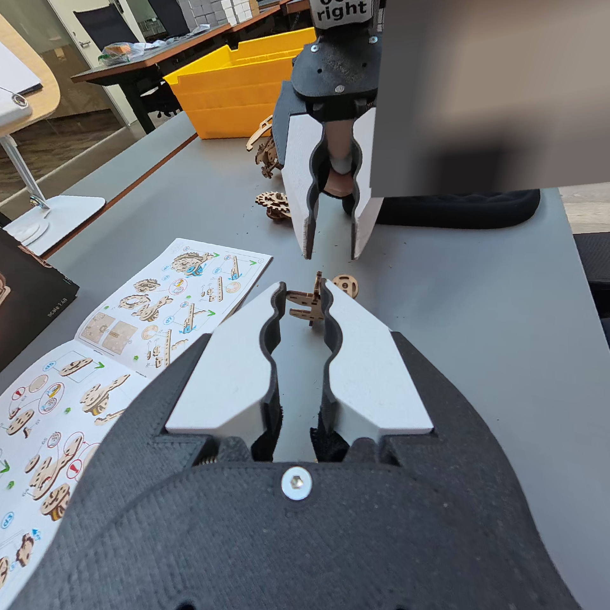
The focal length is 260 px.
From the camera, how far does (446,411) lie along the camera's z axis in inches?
2.65

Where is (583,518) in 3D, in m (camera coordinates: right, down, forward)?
(0.127, 0.098, 0.117)

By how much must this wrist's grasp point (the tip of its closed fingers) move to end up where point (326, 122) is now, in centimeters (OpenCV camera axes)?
(1.8, -12.8, 4.7)

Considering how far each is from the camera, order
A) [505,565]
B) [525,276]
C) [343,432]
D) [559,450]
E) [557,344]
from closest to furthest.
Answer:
[505,565], [343,432], [559,450], [557,344], [525,276]

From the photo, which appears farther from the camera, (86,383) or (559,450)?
(86,383)

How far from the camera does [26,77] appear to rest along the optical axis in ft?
1.025

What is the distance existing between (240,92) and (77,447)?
505 millimetres

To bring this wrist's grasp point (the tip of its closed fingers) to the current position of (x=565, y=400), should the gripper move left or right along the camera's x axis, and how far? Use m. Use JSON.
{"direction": "right", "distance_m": 0.149}

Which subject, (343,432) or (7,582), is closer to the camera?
(343,432)

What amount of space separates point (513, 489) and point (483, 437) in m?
0.011

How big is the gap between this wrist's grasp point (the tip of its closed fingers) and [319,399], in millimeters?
80

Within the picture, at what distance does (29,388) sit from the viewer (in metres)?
0.207

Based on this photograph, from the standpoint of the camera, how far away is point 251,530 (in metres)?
0.044

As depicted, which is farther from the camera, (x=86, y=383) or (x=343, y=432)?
(x=86, y=383)

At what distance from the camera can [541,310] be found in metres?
0.179

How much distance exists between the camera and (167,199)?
389 millimetres

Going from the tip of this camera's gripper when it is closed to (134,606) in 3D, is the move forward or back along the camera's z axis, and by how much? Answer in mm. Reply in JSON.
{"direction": "back", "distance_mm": 116}

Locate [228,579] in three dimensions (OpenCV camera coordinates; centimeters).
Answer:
(-1.2, 4.2, 3.9)

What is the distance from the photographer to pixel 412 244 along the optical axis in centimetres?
24.1

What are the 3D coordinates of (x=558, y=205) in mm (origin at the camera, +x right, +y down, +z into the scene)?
(233, -92, 236)

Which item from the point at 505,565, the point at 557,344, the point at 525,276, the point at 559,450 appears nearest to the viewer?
the point at 505,565

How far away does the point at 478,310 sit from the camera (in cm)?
18.8

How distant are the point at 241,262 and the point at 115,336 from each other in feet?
0.434

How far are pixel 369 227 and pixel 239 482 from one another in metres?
0.152

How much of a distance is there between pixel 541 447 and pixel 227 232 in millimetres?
322

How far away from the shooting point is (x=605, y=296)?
1.167 feet

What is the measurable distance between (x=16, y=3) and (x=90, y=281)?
495.4cm
